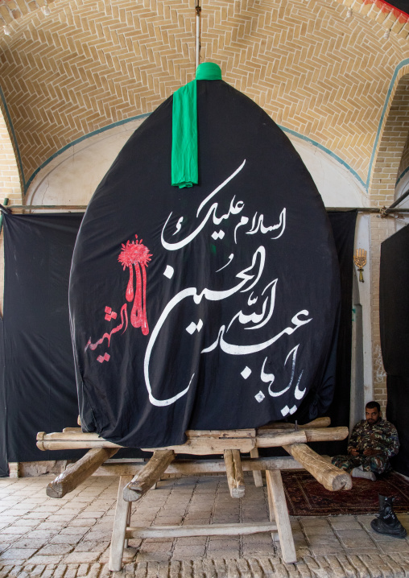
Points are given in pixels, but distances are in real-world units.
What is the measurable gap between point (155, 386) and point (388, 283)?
3.35 meters

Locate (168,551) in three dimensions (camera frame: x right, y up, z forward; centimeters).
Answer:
(-24, -179, 313)

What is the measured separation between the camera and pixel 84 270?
2.73 metres

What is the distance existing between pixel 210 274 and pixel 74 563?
206 centimetres

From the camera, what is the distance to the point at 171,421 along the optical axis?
2627 mm

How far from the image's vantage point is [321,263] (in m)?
2.78

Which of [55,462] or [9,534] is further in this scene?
[55,462]

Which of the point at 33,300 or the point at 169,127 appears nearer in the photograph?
the point at 169,127

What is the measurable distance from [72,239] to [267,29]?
2997mm

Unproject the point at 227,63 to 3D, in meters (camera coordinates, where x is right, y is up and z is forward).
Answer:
(0.25, 2.47, 5.05)

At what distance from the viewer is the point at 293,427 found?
2.77 metres

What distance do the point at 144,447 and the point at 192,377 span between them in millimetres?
477

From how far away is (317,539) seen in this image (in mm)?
3207

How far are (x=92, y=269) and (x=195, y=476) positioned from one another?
11.2ft

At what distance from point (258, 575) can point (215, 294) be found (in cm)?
168

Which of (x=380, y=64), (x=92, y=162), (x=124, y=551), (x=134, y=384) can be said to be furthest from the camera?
(x=92, y=162)

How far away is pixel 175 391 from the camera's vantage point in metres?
2.67

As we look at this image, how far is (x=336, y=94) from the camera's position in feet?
16.6

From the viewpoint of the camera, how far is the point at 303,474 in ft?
16.1

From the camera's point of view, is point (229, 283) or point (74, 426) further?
point (74, 426)

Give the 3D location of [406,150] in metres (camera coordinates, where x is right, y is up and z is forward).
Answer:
(2.38, 1.63, 5.40)

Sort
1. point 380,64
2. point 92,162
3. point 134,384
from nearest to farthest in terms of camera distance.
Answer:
point 134,384 → point 380,64 → point 92,162

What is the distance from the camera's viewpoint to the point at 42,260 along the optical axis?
5.11 meters
